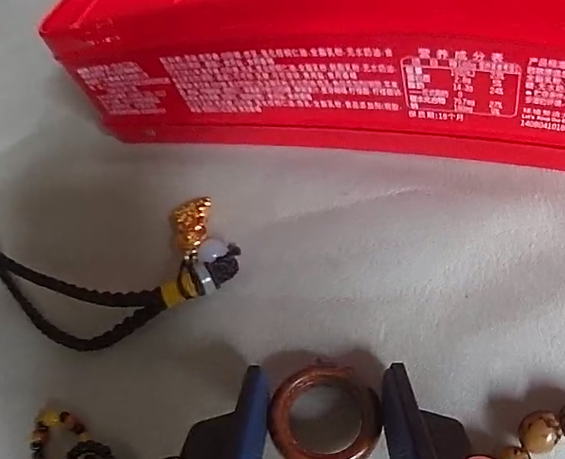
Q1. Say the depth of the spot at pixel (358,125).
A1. 6.2 inches.

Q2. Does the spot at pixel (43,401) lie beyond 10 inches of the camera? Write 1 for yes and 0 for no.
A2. 0

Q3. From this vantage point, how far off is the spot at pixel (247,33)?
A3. Roughly 5.4 inches from the viewpoint.

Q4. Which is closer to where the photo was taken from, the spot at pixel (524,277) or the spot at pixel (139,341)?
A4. Closer: the spot at pixel (524,277)

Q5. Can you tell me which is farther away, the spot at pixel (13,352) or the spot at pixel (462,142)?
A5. The spot at pixel (13,352), it's more distant.

